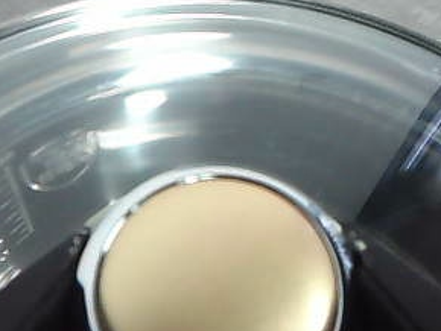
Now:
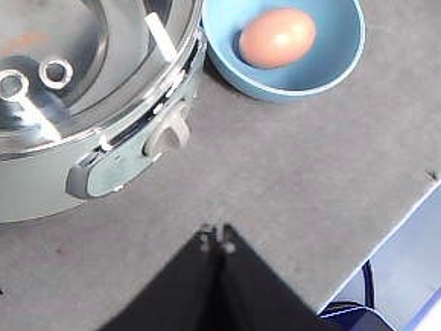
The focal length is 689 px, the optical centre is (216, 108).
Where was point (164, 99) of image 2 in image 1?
out of view
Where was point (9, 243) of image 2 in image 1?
out of view
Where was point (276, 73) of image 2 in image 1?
out of view
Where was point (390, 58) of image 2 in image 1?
out of view
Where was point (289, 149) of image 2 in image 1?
out of view
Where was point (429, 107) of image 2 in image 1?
out of view
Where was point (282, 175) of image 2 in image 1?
out of view
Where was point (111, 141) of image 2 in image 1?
out of view
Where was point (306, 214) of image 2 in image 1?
out of view
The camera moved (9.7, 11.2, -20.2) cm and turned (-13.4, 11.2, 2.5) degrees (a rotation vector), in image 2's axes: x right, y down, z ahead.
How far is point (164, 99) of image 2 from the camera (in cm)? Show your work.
Match in image 1: out of view, so can't triangulate
Depth ≈ 37.5 cm
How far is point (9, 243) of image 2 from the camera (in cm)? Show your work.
Match in image 1: out of view, so can't triangulate
Depth ≈ 44.7 cm
